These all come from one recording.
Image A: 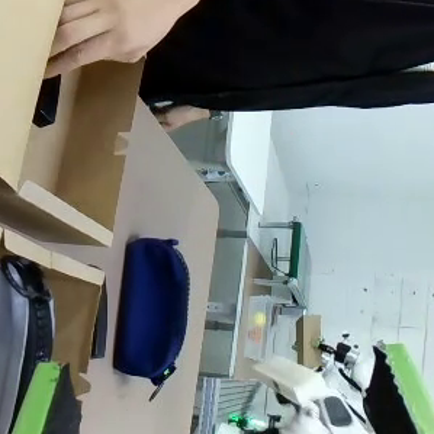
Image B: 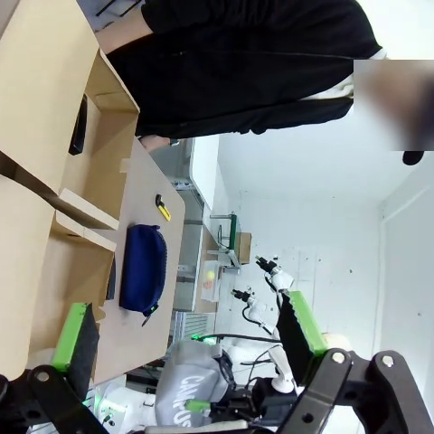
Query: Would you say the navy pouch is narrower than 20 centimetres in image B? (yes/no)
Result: yes
